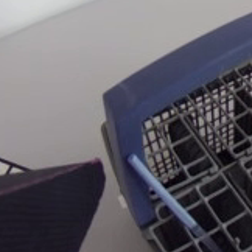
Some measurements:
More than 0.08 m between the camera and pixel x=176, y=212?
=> yes
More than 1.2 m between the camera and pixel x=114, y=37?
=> no
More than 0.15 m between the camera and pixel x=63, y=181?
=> no
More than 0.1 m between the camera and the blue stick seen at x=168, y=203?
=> yes
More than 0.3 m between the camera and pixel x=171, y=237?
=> no
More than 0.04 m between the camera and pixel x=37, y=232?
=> yes
